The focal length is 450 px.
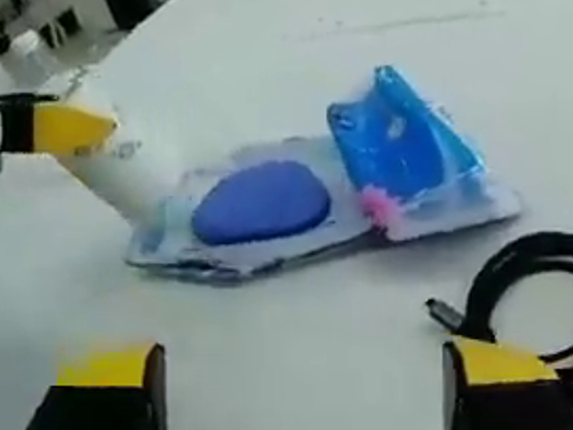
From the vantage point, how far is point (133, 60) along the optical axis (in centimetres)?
73.2

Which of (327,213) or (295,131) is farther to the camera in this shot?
(295,131)

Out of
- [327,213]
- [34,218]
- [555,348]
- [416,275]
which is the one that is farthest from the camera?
[34,218]

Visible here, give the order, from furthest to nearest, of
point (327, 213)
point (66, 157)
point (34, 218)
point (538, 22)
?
1. point (34, 218)
2. point (538, 22)
3. point (327, 213)
4. point (66, 157)

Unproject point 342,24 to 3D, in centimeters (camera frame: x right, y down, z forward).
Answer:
(7.2, -24.6, 53.7)

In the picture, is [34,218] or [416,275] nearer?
[416,275]

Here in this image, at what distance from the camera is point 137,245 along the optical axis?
1.132 ft

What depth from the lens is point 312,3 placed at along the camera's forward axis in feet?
2.07

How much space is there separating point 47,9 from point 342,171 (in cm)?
533.0

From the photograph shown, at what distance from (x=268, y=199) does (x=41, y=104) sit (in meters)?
0.18

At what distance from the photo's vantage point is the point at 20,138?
0.638ft

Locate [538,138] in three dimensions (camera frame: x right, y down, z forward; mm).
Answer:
(191, -54, 296)

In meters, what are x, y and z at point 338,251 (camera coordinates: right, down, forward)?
(0.034, 0.025, 0.295)

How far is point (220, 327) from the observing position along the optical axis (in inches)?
11.23

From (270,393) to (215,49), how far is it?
0.52m

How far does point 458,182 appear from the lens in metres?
0.24

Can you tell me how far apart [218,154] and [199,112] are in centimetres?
10.1

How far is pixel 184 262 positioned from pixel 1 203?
391 millimetres

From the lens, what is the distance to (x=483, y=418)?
0.08 meters

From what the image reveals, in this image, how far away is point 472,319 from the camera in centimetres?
21.7

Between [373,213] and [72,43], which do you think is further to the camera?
[72,43]

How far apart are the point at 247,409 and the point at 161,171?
0.490 ft

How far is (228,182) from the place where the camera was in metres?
0.36
